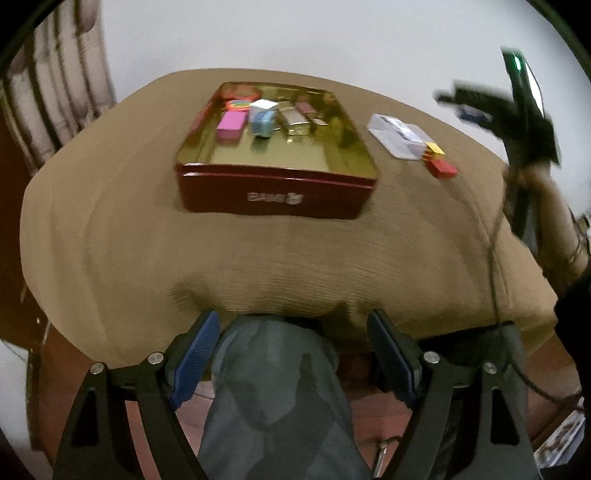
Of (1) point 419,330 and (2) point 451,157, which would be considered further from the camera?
(2) point 451,157

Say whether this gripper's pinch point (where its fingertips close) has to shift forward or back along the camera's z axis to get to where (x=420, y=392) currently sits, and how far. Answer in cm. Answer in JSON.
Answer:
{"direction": "back", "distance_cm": 7.4}

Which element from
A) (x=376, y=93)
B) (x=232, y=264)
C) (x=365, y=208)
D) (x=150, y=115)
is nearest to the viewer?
(x=232, y=264)

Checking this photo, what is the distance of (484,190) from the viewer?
371 millimetres

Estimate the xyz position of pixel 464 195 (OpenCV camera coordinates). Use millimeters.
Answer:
(318, -104, 331)

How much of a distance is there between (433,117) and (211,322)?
31.19 inches

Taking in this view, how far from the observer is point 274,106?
28.1 cm

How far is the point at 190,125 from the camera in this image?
0.993ft

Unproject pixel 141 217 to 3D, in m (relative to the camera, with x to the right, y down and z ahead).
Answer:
(-0.169, -0.036, 0.207)

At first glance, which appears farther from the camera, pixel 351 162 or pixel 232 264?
pixel 351 162

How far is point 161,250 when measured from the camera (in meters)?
0.193

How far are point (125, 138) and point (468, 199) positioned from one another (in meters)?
0.632

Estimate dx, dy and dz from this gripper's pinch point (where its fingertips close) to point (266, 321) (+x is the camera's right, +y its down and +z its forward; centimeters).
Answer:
(-2.5, 2.9, 6.7)

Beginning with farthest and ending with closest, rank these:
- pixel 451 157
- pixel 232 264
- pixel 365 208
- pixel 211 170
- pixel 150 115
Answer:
pixel 451 157 > pixel 150 115 > pixel 365 208 > pixel 232 264 > pixel 211 170

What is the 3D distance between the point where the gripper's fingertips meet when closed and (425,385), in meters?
0.086

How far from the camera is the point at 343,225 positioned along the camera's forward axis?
0.790ft

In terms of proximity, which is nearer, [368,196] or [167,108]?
[368,196]

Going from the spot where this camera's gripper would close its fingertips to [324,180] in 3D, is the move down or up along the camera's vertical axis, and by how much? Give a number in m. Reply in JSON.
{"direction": "up", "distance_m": 0.094}

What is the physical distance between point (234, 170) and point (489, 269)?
14.46 inches

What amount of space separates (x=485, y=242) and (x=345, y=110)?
0.372 metres

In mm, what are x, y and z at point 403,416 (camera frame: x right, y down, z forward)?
(444, 679, 661)

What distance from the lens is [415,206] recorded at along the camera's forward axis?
0.921ft

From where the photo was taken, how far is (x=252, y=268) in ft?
0.656

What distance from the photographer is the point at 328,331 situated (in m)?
0.203

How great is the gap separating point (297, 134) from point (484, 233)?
13.91 inches

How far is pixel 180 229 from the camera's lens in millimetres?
208

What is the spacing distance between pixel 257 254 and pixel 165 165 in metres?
0.185
